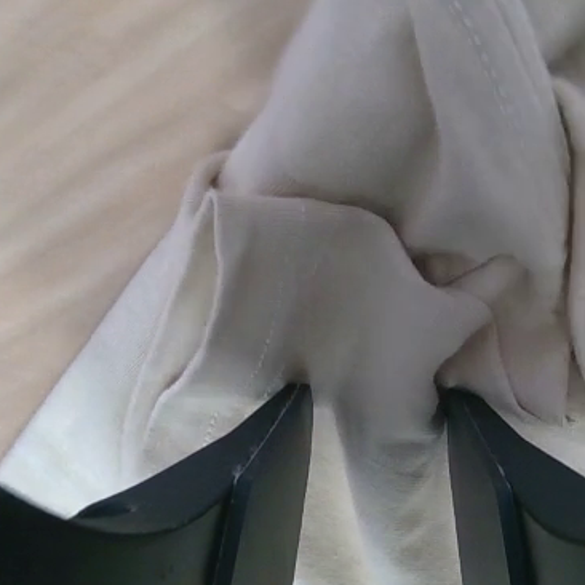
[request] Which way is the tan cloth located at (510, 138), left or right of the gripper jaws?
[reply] right
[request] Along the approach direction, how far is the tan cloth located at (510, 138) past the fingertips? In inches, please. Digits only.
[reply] 1.0
